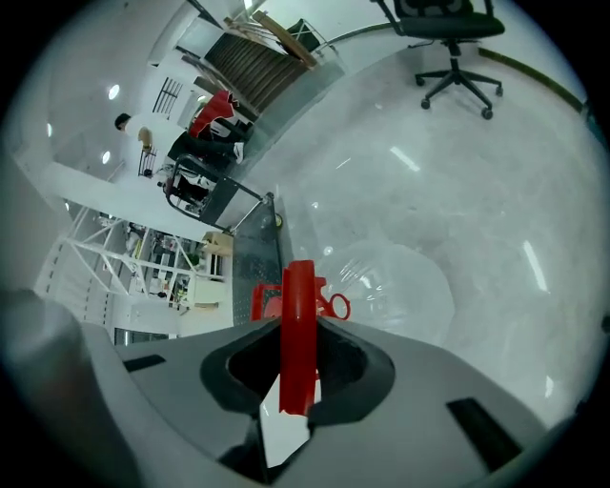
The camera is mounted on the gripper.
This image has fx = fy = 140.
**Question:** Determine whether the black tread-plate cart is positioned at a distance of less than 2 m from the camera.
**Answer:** Yes

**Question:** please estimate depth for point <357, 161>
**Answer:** 0.798 m

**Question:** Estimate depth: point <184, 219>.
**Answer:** 1.441 m

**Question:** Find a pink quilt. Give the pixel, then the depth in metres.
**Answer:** No pink quilt in this image

